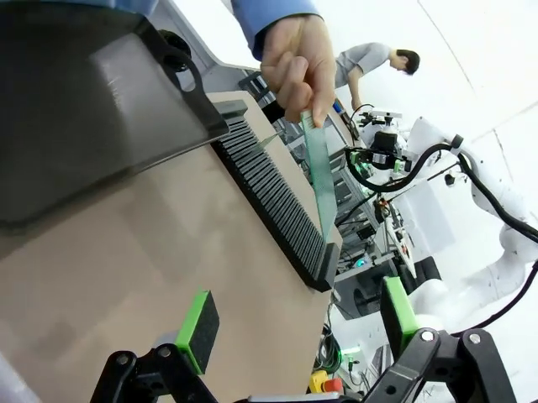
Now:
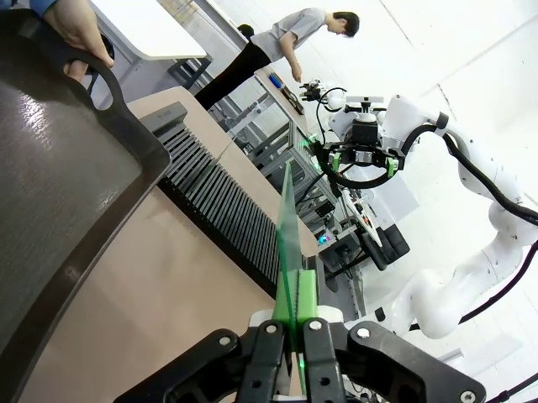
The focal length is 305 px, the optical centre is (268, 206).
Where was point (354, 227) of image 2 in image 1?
[392, 254]
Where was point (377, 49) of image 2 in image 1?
[438, 87]
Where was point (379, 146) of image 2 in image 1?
[395, 153]
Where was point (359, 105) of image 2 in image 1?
[383, 119]
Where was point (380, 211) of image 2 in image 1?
[418, 241]
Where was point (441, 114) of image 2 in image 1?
[457, 136]
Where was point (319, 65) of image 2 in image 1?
[381, 97]
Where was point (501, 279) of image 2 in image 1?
[501, 294]
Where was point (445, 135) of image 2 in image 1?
[459, 155]
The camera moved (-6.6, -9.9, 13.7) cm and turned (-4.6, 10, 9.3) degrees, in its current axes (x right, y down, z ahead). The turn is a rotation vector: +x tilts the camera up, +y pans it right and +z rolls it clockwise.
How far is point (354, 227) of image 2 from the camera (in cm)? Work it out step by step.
In image 1: (392, 254)
Lens distortion: too large to triangulate
Depth ≈ 255.2 cm
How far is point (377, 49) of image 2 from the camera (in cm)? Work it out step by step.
In image 1: (438, 87)
Lens distortion: too large to triangulate
Depth ≈ 310.4 cm
